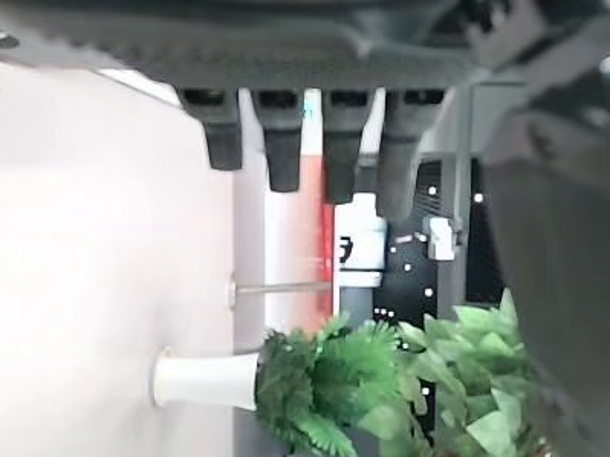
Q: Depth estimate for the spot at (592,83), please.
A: 0.059m.
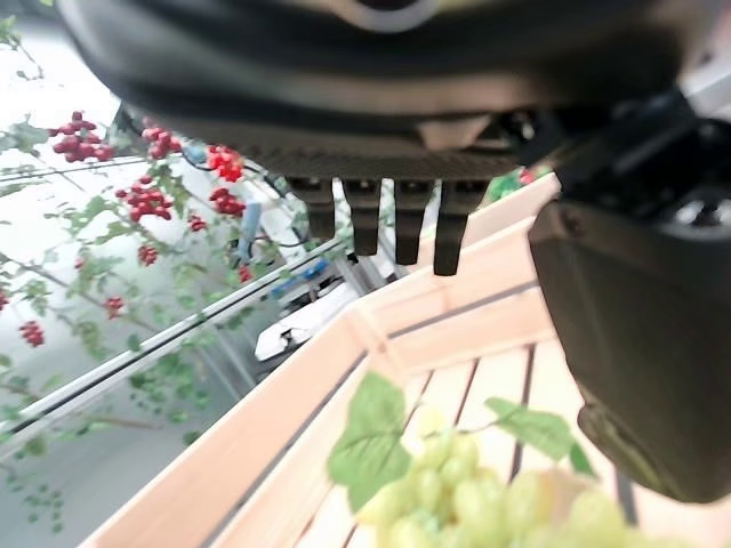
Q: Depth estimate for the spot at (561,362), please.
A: 0.274m.
